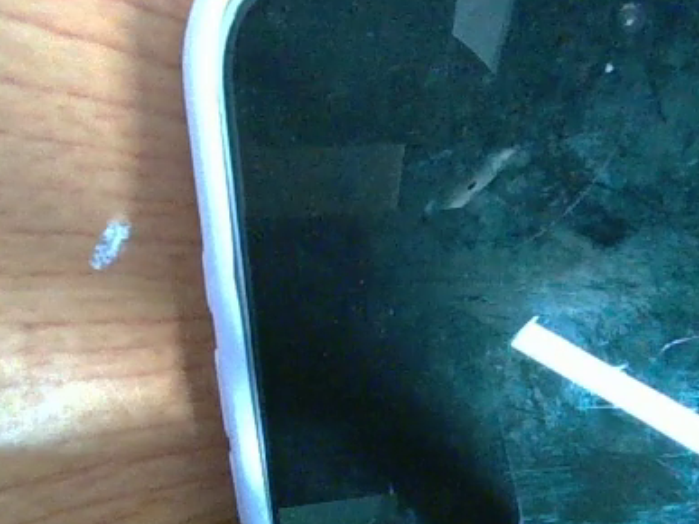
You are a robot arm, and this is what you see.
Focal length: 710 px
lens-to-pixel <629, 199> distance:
0.096 meters
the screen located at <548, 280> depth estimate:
0.096 meters
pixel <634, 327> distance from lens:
0.101 meters
